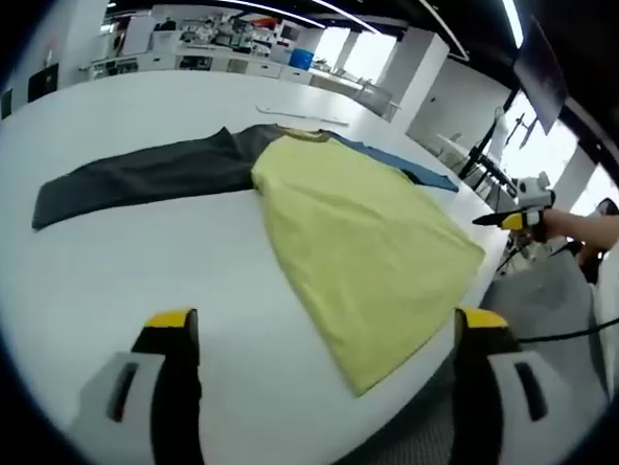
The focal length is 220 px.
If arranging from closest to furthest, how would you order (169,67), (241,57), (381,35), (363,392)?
(363,392) < (169,67) < (241,57) < (381,35)

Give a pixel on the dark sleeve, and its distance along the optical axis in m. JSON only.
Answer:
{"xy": [138, 173], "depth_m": 0.206}

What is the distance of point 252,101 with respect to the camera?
1.716 ft

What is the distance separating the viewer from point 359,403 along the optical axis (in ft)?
0.417

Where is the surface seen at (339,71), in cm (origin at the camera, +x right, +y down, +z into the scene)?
(68.8, -402.8, 444.5)

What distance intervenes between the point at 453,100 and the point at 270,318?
5.704 meters

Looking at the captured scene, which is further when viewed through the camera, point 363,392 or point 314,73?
point 314,73

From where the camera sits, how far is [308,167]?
33.3 cm

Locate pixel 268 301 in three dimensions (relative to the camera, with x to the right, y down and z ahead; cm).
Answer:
(-3.4, 5.6, 17.1)

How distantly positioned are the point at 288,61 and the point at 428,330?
10.069 feet

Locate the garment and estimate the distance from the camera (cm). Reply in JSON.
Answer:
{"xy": [363, 241], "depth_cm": 25.2}

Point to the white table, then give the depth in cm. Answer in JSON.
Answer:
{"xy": [138, 257], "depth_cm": 14.9}

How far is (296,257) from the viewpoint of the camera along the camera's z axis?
20.8 centimetres

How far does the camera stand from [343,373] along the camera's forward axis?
0.473 ft

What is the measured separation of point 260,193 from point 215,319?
16.1 centimetres

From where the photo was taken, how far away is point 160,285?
144 mm

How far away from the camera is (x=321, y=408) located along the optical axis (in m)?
0.120

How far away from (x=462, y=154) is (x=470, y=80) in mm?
3549

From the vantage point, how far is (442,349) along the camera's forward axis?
177 mm

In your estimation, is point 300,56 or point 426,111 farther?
point 426,111
